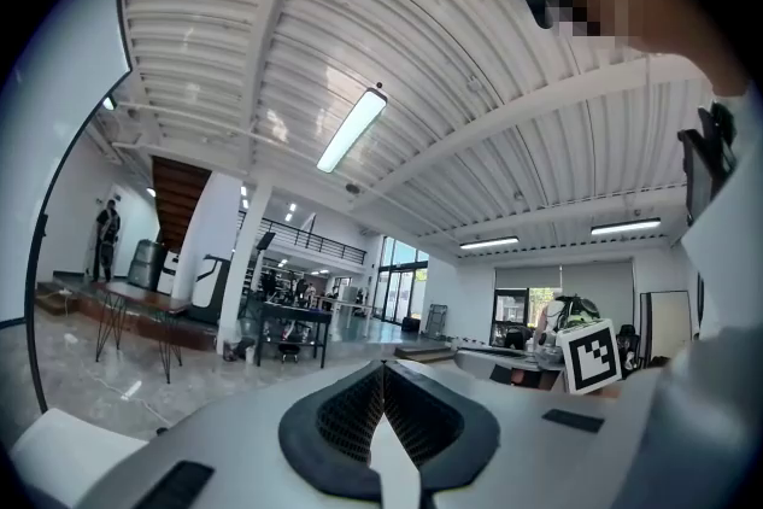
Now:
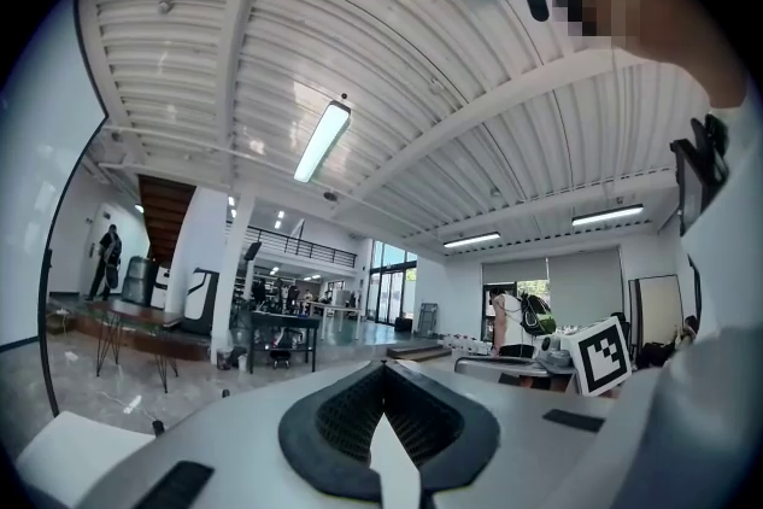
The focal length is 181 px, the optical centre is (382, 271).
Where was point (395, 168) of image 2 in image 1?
[422, 164]
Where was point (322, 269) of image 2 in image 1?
[331, 264]
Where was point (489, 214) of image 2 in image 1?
[510, 217]
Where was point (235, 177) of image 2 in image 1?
[253, 164]
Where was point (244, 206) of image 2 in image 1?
[260, 194]
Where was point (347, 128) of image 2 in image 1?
[378, 118]
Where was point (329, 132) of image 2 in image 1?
[361, 121]
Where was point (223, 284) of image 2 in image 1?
[234, 272]
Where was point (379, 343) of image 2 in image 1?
[385, 341]
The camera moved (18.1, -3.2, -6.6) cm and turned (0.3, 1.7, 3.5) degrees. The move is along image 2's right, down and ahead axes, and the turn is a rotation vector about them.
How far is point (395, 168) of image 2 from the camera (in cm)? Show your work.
Match in image 1: (422, 164)
Lens distortion: too large to triangulate
Estimated depth ≈ 194.5 cm
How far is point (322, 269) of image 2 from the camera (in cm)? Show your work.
Match in image 1: (331, 264)
Lens distortion: small
Corrected for the turn = (331, 264) rotated by (-0.3, -1.7, -3.5) degrees = (325, 268)
Shift in x = 325 - 322 = 3 px, too small to triangulate
Estimated depth ≈ 529.1 cm
